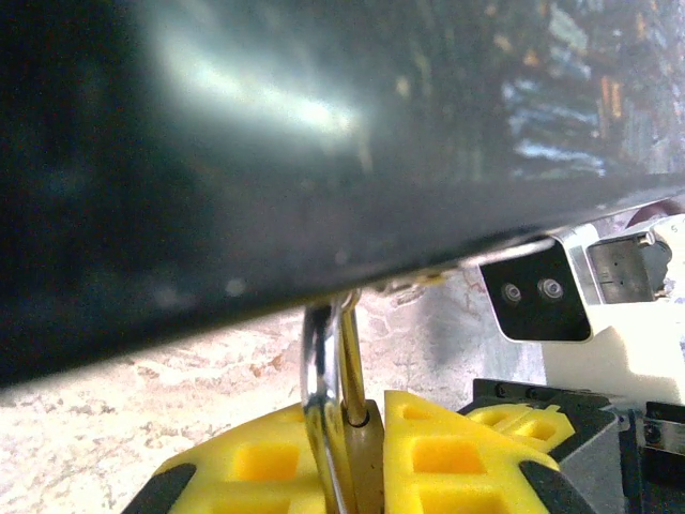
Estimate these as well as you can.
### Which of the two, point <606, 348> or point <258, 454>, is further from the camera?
point <606, 348>

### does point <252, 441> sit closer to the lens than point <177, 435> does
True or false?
True

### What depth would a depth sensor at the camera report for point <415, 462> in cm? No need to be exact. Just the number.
6

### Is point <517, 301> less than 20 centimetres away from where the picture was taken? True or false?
True

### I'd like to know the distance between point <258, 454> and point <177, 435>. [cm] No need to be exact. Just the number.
4

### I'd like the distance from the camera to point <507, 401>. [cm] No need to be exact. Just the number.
16

